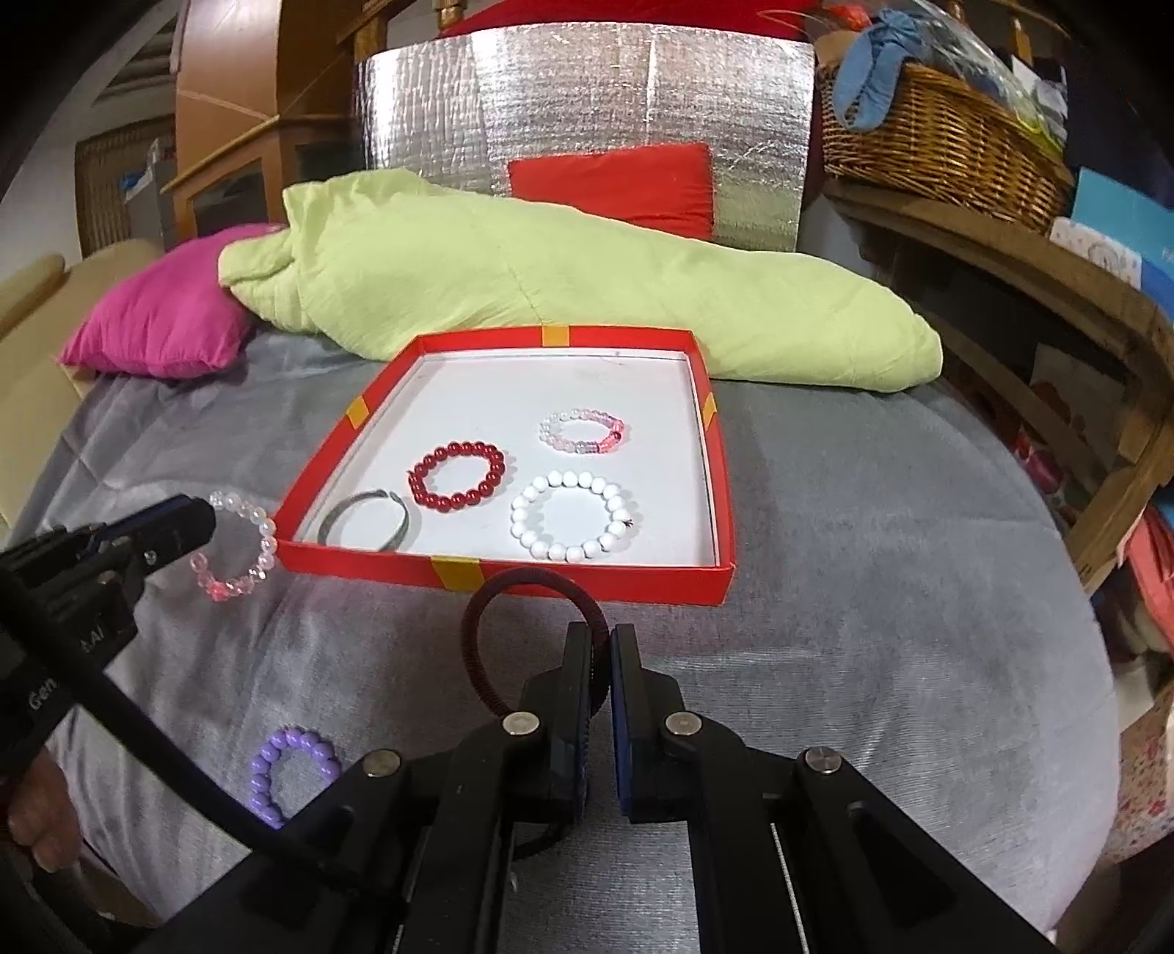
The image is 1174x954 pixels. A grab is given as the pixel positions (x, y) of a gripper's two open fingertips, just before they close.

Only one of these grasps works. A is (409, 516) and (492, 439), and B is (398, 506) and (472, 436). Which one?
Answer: A

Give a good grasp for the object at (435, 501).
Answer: [[415, 522], [489, 437]]

